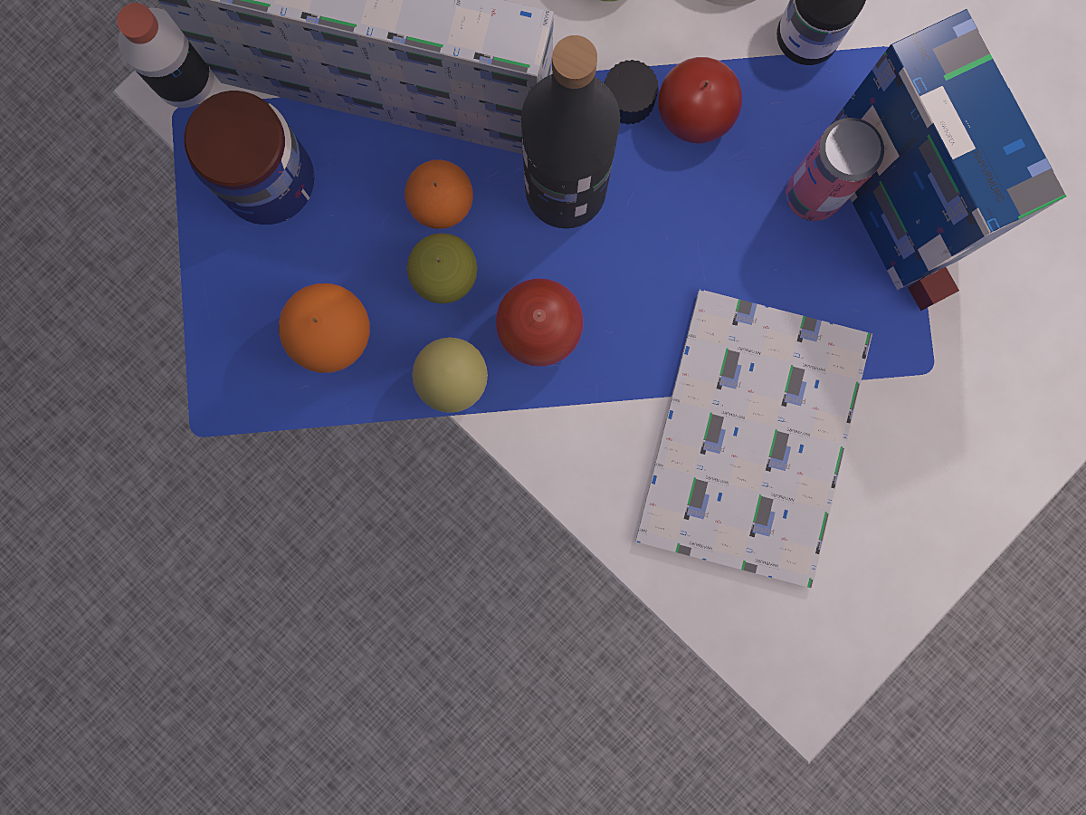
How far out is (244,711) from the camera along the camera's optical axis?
1.618 meters

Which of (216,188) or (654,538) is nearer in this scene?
(216,188)

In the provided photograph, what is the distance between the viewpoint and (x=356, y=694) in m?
1.620

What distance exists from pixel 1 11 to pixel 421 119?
109.1 cm

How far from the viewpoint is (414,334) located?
39.83 inches

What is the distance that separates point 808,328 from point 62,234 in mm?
1210

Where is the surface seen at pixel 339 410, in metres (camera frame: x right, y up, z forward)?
(-0.187, -0.003, 1.005)

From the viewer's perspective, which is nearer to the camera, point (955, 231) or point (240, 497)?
point (955, 231)

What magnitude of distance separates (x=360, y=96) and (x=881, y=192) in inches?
18.31

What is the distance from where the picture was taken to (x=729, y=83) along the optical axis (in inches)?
38.07

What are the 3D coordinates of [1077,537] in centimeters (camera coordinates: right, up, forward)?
(80.0, -19.4, 164.0)

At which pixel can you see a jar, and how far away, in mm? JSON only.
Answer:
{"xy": [249, 157], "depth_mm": 905}

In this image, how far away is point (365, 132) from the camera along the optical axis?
1029 millimetres

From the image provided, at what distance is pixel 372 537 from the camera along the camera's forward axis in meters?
1.641

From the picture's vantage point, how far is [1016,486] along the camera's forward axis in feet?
3.277

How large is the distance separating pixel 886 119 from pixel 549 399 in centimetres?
37.2

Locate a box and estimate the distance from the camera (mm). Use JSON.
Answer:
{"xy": [946, 151], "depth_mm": 810}

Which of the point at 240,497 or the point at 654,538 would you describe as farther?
the point at 240,497

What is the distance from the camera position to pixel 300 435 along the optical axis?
165.5 centimetres
